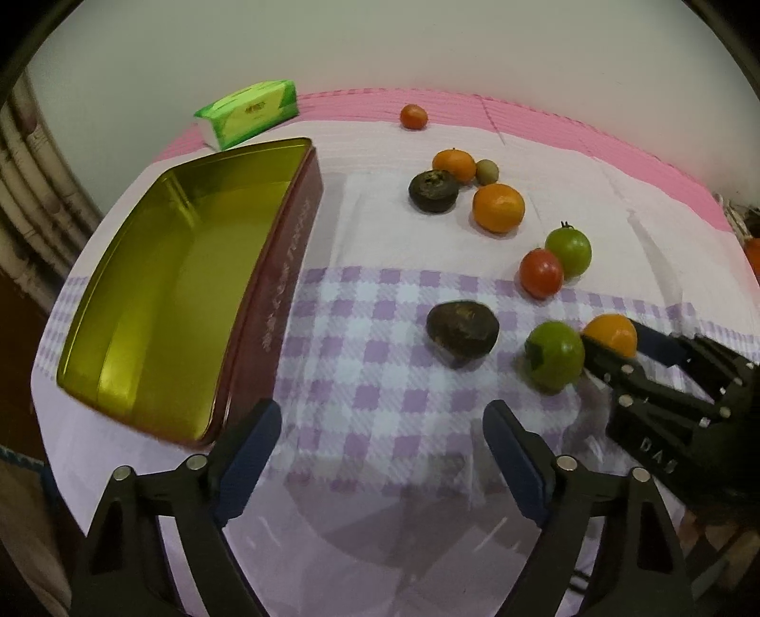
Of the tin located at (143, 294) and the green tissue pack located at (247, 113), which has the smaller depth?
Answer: That's the tin.
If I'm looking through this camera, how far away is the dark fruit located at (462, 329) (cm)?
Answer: Somewhere near 14.1 centimeters.
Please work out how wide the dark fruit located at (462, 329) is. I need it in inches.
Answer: About 1.5 inches across.
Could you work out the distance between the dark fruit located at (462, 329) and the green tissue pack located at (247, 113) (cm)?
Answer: Best guess: 38.7 centimeters.
